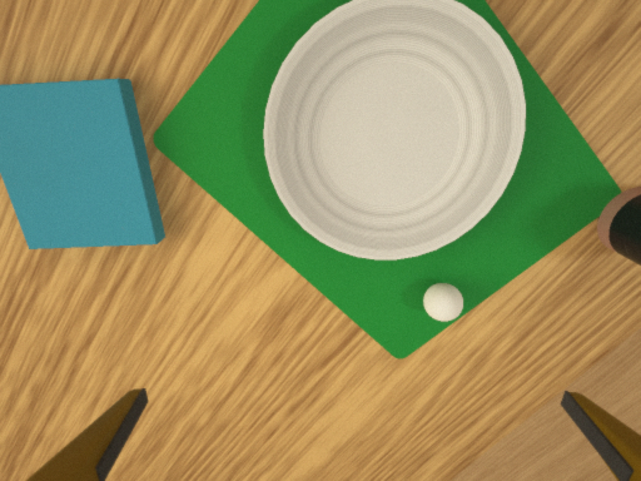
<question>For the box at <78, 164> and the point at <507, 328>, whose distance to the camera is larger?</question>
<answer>I'd go with the point at <507, 328>.</answer>
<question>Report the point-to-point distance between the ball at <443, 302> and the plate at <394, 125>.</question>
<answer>Close to 16.2 centimeters.</answer>
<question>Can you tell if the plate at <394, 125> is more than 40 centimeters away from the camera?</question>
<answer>no</answer>
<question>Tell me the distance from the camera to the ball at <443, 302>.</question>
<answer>About 33.0 centimeters from the camera.</answer>
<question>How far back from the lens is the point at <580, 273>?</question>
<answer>35.6 centimeters.</answer>
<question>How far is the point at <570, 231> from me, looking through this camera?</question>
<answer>33.8 centimeters.</answer>
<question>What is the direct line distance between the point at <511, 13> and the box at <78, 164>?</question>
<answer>Roughly 36.5 centimeters.</answer>
